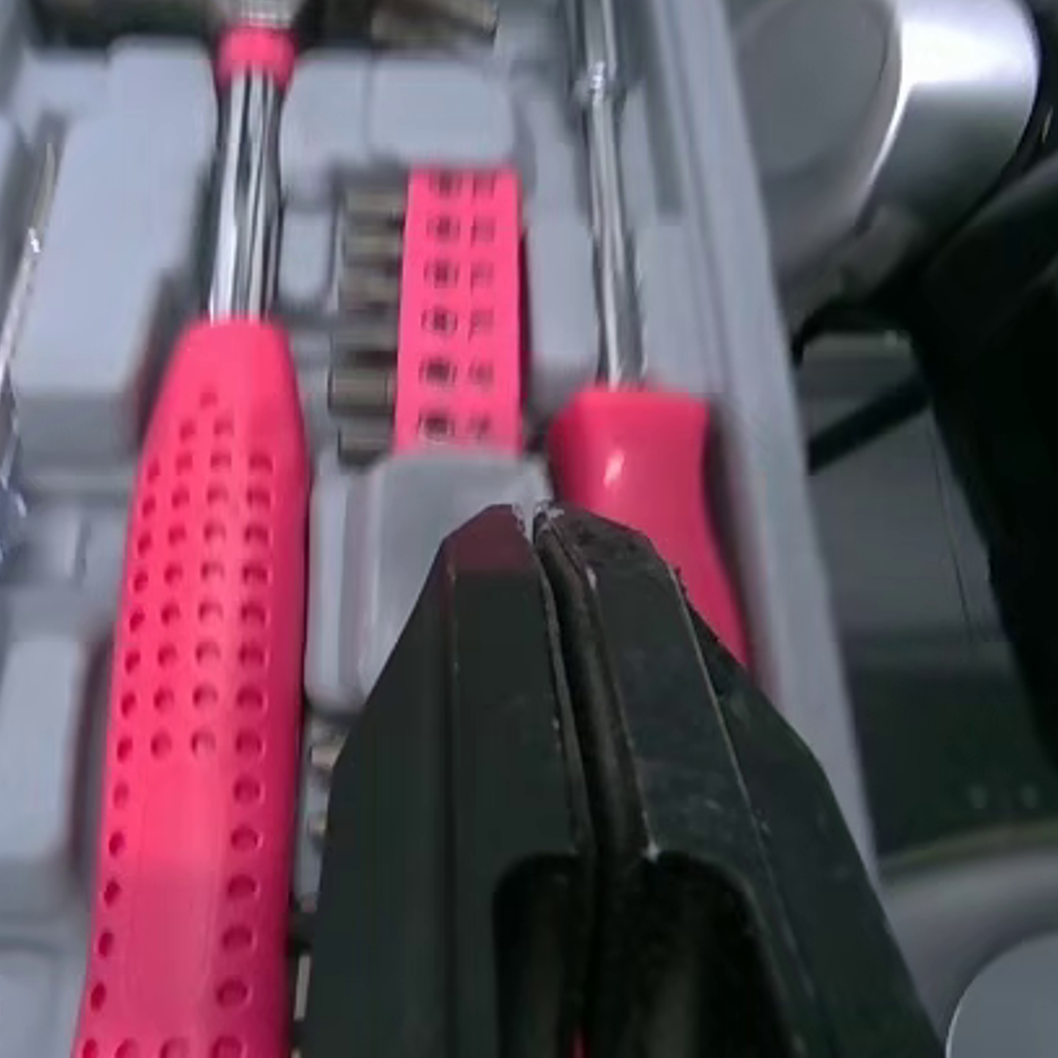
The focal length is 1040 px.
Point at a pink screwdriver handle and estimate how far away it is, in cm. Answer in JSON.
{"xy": [188, 965], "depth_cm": 9.7}
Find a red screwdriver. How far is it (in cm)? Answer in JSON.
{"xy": [627, 445], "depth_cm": 12.6}
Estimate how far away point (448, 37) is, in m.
0.163
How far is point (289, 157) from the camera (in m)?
0.145
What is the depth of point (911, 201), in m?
0.271
